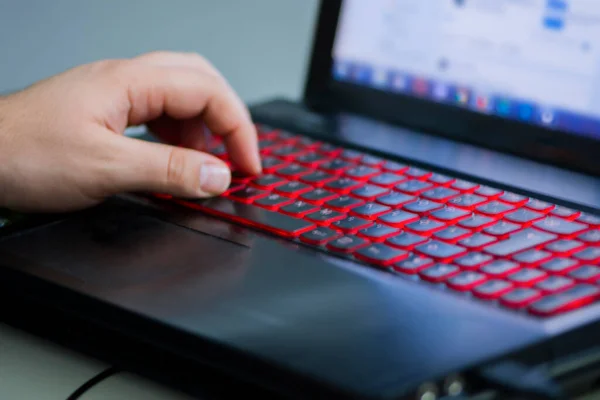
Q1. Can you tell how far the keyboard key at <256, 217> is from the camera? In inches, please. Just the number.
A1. 27.6

